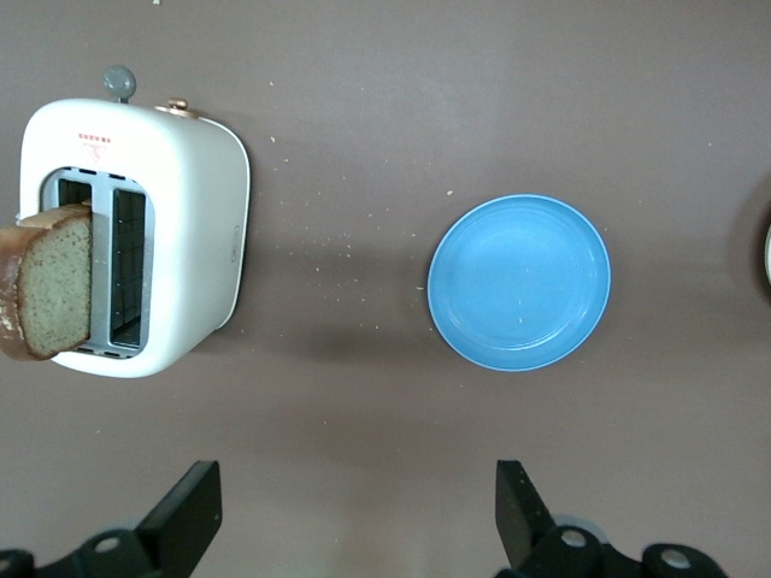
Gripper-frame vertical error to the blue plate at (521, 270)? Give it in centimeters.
up 5.7
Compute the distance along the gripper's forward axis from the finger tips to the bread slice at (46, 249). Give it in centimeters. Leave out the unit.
16.1
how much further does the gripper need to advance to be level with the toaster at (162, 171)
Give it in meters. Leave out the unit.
0.196
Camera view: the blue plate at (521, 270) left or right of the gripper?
right
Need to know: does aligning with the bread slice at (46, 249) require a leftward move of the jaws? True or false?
True.
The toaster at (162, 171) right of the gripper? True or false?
False.
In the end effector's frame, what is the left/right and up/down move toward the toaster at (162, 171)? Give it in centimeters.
left 16.0, up 13.7
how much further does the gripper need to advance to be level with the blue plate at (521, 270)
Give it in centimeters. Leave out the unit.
36.2
